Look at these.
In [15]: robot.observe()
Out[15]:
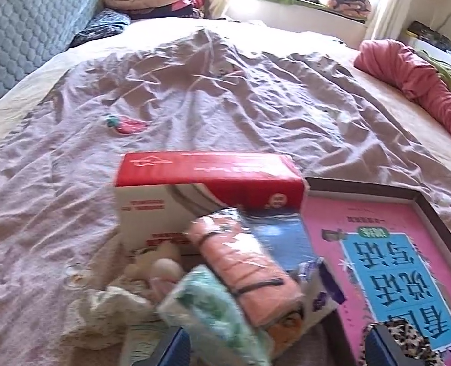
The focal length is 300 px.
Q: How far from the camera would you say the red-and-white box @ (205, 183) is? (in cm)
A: Approximately 26.3 centimetres.
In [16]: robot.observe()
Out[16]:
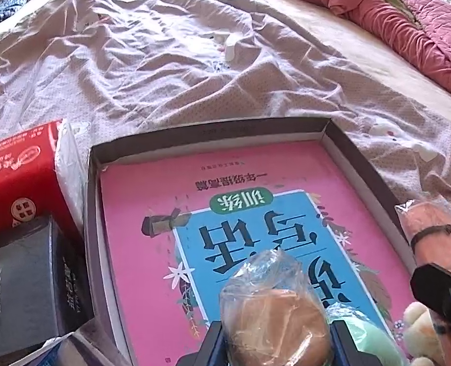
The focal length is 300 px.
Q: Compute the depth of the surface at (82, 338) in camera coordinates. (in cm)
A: Approximately 10.0 centimetres.
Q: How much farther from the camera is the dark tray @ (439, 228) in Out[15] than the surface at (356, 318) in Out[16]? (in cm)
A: 20.6 centimetres.
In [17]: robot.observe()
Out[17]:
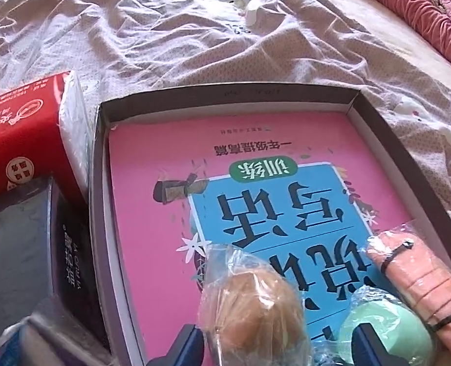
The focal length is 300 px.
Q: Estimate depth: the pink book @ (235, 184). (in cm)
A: Approximately 20.3 centimetres.
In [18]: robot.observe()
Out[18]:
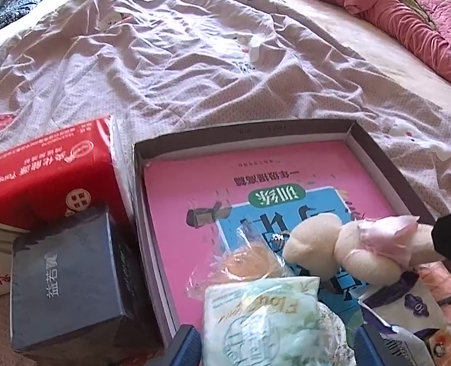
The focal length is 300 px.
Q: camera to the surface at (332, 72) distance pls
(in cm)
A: Approximately 43.7 centimetres.
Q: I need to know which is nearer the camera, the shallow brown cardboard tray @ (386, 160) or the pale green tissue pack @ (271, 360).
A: The pale green tissue pack.
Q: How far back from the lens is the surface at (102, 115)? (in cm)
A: Approximately 34.0 centimetres.
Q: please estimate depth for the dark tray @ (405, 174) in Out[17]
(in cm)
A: Approximately 21.4 centimetres.
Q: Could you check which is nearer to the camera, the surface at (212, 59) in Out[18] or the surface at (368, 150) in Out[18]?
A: The surface at (368, 150) in Out[18].
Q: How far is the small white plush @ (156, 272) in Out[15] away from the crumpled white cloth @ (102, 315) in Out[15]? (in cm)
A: Approximately 5.6 centimetres.
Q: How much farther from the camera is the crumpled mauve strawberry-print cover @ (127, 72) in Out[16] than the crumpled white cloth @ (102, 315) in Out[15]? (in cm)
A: 21.7 centimetres.
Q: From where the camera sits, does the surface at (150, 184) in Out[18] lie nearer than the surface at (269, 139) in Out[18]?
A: Yes.
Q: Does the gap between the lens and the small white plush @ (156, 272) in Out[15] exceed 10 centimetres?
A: Yes.
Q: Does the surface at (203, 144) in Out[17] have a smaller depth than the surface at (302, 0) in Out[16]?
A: Yes.
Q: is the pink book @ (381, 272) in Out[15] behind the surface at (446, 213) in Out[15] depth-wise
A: No.
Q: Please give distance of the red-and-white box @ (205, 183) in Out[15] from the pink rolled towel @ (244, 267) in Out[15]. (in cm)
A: Approximately 9.2 centimetres.
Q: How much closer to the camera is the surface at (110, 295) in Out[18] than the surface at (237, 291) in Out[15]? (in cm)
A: 5.1 centimetres.
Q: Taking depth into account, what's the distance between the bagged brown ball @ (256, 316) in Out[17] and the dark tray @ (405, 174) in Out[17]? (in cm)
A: Approximately 18.7 centimetres.
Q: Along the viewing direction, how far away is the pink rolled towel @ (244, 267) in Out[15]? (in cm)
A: Approximately 19.6 centimetres.
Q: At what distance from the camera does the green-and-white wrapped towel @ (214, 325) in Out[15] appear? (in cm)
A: Approximately 15.6 centimetres.
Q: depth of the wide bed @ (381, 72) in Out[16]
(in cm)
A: Approximately 53.2 centimetres.
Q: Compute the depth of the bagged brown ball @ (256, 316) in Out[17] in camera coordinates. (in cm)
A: Approximately 9.9 centimetres.
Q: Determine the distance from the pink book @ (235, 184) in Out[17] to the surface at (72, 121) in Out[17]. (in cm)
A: Approximately 11.3 centimetres.
